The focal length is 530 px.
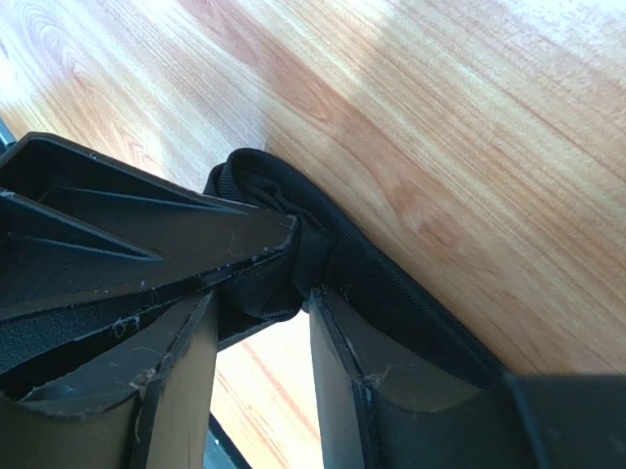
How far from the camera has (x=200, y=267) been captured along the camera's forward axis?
126 millimetres

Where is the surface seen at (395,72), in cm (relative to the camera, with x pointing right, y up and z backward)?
(1.6, 3.3, -10.8)

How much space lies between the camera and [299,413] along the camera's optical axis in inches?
8.92

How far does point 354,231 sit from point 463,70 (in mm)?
53

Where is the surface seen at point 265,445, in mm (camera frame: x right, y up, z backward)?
(-26, -115, -283)

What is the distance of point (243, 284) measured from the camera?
0.135 metres

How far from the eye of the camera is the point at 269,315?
5.81 inches

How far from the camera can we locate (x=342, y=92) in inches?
4.76

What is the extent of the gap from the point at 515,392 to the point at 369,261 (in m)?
0.099

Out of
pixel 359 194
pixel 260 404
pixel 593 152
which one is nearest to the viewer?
pixel 593 152

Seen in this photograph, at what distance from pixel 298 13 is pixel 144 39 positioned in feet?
0.274

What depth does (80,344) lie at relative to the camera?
118mm

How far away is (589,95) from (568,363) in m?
0.055

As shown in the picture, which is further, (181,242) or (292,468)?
(292,468)

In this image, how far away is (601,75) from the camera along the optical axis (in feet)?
0.266

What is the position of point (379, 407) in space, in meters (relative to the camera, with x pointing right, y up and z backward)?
(0.008, -0.021, -0.065)

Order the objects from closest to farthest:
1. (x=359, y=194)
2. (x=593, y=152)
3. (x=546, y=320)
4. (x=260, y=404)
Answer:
(x=593, y=152)
(x=546, y=320)
(x=359, y=194)
(x=260, y=404)

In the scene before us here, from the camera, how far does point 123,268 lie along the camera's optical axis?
0.126 m

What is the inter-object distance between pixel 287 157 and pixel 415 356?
7.4 cm

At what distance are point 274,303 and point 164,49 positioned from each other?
0.094 metres

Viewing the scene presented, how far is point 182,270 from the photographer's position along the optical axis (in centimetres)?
12.6

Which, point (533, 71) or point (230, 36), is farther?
point (230, 36)
